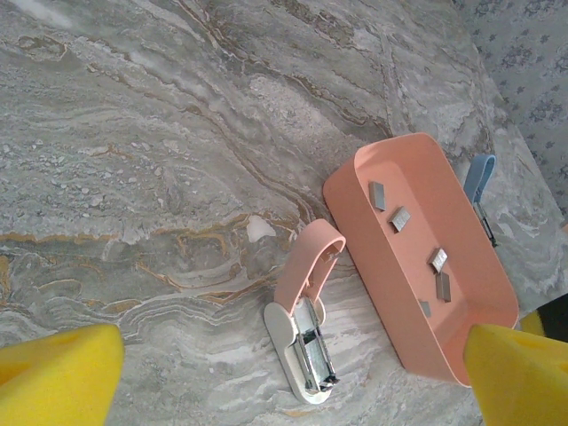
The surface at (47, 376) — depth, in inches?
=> Roughly 2.6 inches.
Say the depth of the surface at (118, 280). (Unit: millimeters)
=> Roughly 173 millimeters from the viewpoint.
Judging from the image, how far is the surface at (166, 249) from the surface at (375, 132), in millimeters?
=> ~241 millimeters
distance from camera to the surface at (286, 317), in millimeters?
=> The depth is 192 millimeters.
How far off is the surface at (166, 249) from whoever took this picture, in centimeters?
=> It's roughly 19.2 centimeters from the lens.
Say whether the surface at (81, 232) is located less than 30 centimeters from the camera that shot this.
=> yes
